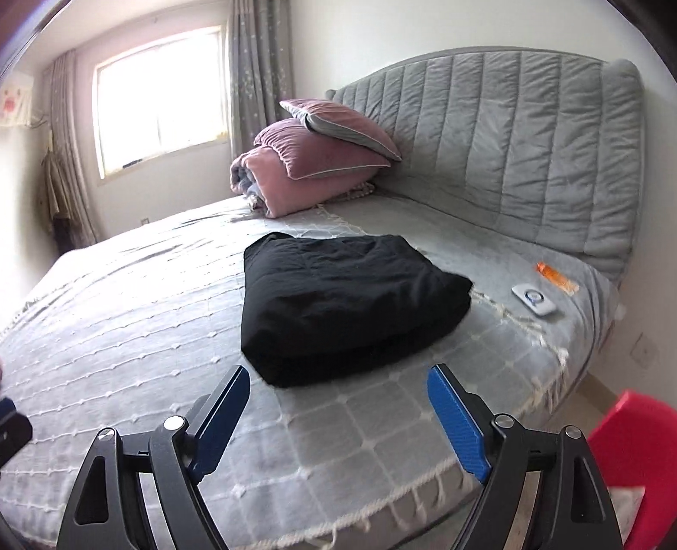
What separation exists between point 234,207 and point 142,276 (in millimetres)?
697

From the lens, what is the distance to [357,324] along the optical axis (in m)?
0.292

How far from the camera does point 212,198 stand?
2.310 metres

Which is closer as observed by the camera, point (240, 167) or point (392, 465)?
point (392, 465)

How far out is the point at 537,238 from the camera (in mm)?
559

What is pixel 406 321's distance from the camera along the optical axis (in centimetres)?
30.4

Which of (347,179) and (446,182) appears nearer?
(446,182)

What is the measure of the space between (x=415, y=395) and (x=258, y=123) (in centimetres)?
251.0

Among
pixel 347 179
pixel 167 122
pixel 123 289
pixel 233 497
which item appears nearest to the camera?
pixel 233 497

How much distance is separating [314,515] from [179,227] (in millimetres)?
1230

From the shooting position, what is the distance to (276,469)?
212mm

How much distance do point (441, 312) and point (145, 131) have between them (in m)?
2.867

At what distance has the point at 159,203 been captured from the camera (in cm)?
207.9

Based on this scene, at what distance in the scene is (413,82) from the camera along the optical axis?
0.868m

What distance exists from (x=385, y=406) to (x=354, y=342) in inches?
3.25

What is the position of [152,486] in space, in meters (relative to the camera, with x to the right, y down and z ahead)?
(-0.203, 0.221, 0.166)

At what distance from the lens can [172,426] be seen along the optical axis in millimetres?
63

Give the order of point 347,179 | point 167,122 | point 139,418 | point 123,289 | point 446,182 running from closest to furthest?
1. point 139,418
2. point 123,289
3. point 446,182
4. point 347,179
5. point 167,122

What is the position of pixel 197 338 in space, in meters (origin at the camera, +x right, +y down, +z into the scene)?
(-0.241, 0.103, 0.405)

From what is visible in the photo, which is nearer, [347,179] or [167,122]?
[347,179]

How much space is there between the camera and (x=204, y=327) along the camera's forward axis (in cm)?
43.0

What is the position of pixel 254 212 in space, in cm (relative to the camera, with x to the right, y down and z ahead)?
(-34.6, -26.4, 106.5)

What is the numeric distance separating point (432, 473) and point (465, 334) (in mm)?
218
